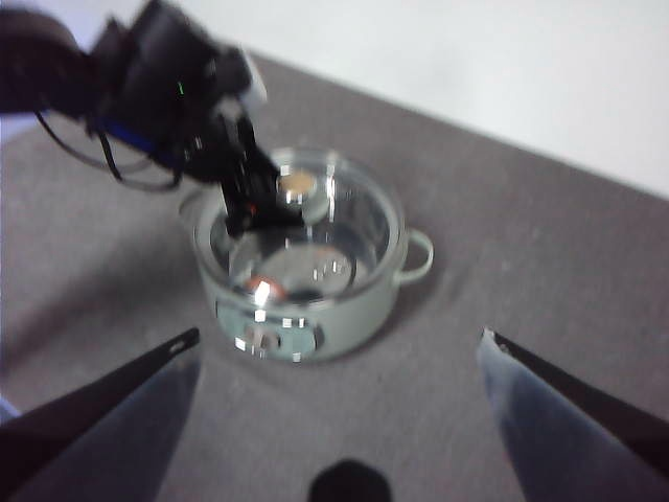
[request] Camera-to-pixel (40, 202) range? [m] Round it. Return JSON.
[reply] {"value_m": 0.72}
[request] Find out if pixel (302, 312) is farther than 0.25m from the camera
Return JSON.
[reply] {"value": true}
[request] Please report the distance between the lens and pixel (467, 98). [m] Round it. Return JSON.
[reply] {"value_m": 0.84}
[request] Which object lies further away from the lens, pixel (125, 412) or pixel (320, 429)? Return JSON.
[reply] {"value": "pixel (320, 429)"}
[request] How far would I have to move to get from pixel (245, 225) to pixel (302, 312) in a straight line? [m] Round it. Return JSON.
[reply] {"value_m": 0.13}
